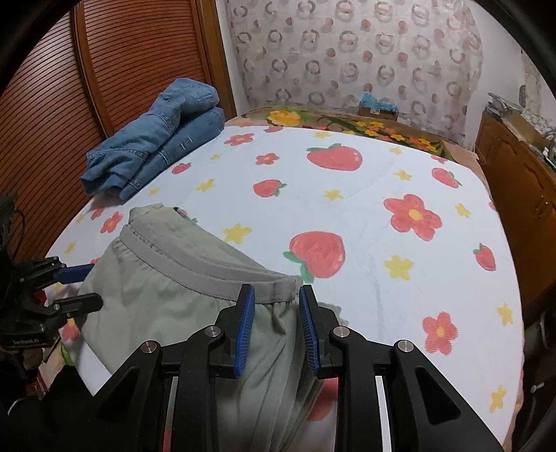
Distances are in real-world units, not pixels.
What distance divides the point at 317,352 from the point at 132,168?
336 millimetres

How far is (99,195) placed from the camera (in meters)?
0.329

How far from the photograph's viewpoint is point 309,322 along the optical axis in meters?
0.090

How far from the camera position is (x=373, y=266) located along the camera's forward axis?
0.166 m

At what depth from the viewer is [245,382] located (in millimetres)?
105

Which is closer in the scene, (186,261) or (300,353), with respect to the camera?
(300,353)

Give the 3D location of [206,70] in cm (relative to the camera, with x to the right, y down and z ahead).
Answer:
(-37.0, -93.0, 91.3)

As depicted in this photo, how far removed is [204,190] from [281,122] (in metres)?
1.026

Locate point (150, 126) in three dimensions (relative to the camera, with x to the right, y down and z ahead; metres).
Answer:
(-0.196, -0.183, 0.282)

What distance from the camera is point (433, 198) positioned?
0.209m

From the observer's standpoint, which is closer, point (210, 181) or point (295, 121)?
point (210, 181)

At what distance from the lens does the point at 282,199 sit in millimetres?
231

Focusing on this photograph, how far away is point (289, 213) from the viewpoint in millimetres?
215

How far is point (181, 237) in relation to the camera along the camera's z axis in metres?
0.188

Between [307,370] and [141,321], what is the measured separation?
12.3 cm

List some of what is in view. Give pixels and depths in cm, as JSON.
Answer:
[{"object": "white strawberry-and-flower bedspread", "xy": [382, 194], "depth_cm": 22.0}]

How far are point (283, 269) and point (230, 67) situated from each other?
2.299 m

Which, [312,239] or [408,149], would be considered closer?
[312,239]
